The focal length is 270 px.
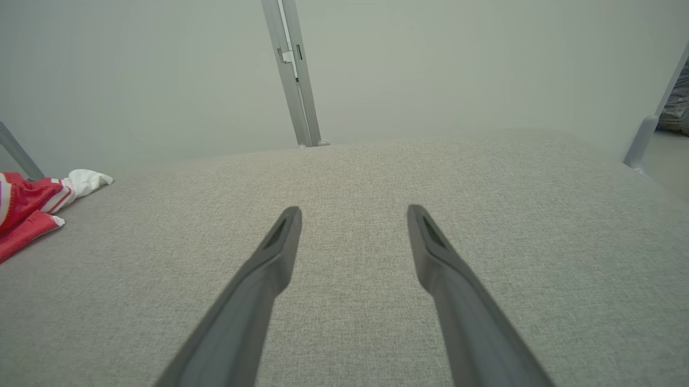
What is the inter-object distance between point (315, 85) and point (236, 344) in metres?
0.74

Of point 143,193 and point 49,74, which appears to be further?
point 49,74

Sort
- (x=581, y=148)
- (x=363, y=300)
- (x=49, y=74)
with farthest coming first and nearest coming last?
(x=49, y=74) > (x=581, y=148) > (x=363, y=300)

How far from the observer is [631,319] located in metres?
0.17

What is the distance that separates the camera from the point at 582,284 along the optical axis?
200 millimetres

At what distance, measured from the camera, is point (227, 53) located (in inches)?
26.71

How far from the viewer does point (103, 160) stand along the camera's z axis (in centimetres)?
88.0

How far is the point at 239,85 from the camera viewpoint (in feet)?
2.37

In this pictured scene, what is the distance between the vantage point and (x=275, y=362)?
0.18 meters

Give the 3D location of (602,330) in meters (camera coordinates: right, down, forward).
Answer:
(0.178, 0.095, 0.173)

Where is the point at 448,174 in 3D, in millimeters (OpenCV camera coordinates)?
(133, -23, 336)

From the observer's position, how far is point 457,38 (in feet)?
2.08

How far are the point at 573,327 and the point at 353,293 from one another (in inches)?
6.14

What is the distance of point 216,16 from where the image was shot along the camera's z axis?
24.84 inches

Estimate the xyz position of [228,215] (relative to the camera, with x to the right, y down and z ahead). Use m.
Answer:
(-0.137, 0.028, 0.316)

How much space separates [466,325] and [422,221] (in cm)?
3.9

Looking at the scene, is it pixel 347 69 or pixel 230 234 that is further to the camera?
pixel 347 69

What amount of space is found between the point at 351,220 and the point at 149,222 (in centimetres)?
25.3

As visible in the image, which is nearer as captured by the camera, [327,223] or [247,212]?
[327,223]

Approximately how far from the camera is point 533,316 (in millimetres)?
186

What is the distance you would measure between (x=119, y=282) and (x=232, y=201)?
0.14m

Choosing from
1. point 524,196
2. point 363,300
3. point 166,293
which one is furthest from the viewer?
point 524,196

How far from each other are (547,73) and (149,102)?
1.10 m
